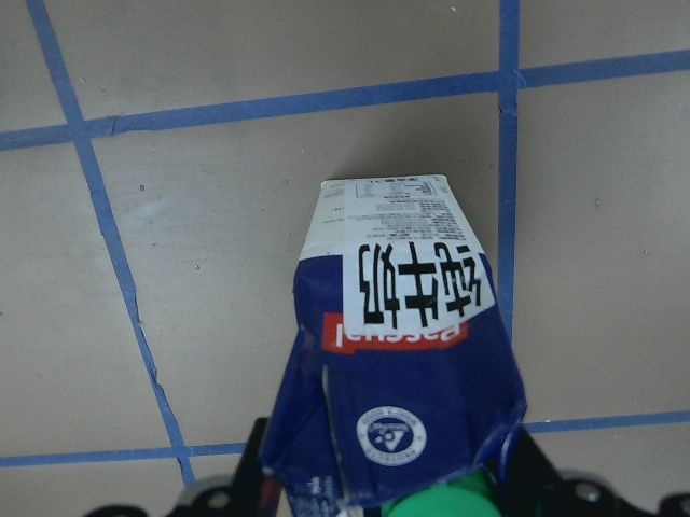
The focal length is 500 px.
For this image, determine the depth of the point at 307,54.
0.26 metres
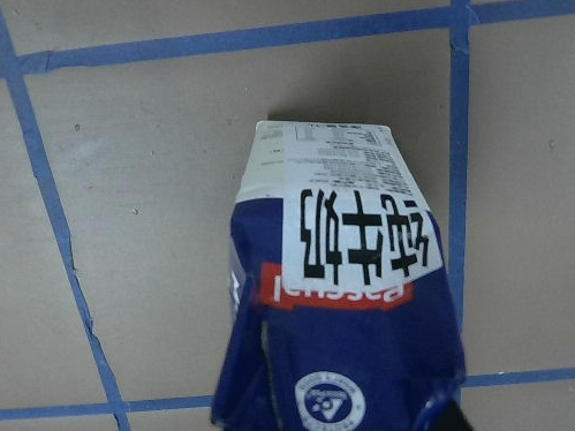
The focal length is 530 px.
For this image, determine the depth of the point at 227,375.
0.13 metres
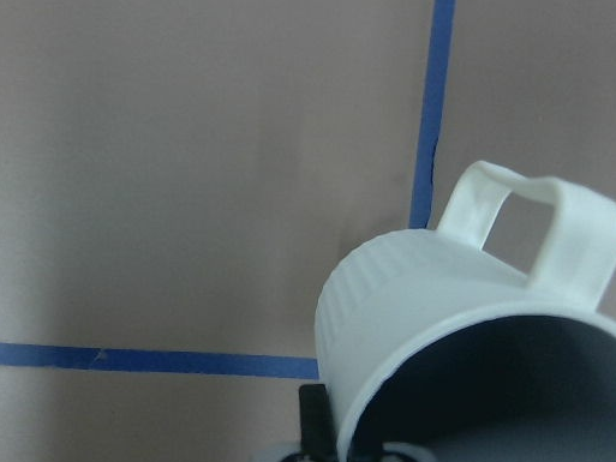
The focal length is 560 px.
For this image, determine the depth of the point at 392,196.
0.25 metres
